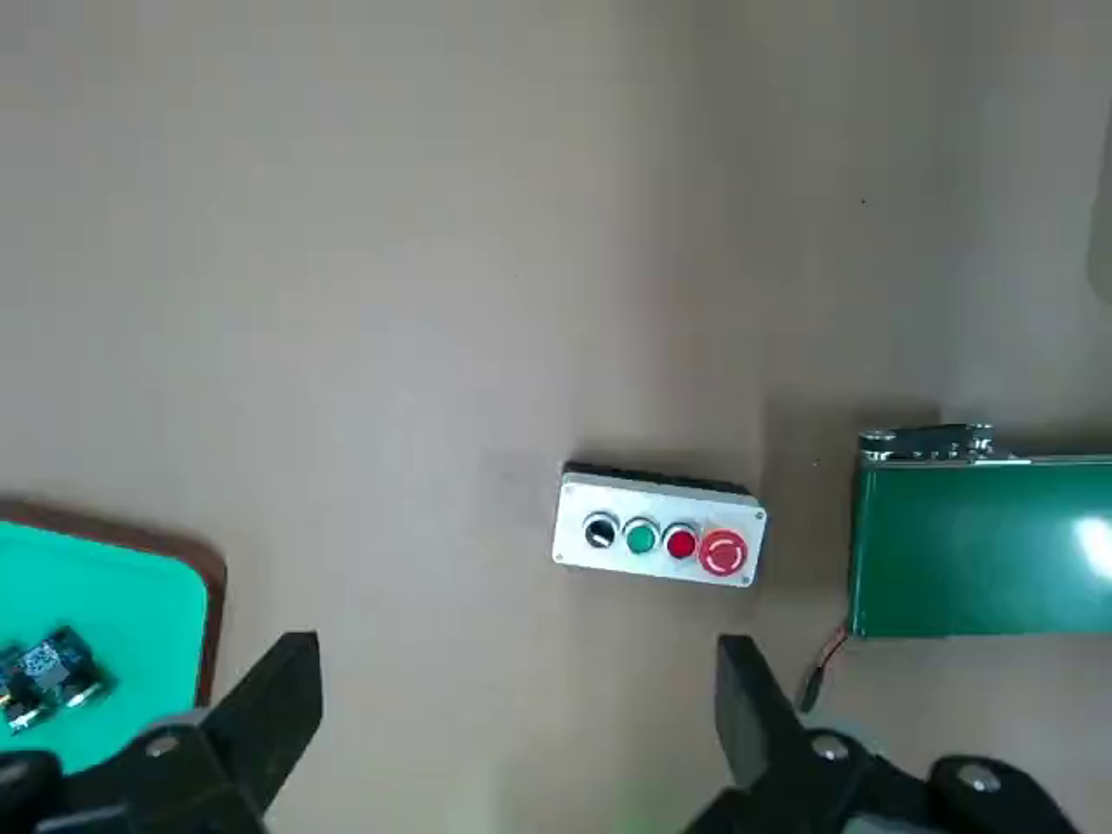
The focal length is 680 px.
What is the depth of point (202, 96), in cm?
55.1
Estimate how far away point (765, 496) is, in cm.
61.9
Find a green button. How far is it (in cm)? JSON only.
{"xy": [638, 539], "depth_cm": 54.7}
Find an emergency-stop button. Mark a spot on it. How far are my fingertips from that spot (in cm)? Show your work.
Where the fingertips would meet: at (523, 645), depth ≈ 15.6 cm
Emergency-stop button: at (723, 551), depth ≈ 54.0 cm
Forward = object depth - fingertip depth = 54.0 - 15.6 = 38.4 cm
Right of the fingertips ≈ 14.0 cm
Down from the fingertips ≈ 4.9 cm
Distance = sqrt(forward^2 + right^2 + down^2) = sqrt(38.4^2 + 14.0^2 + 4.9^2) = 41.2 cm
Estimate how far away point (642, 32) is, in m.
0.54
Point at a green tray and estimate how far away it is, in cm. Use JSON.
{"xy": [132, 603], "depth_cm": 63.5}
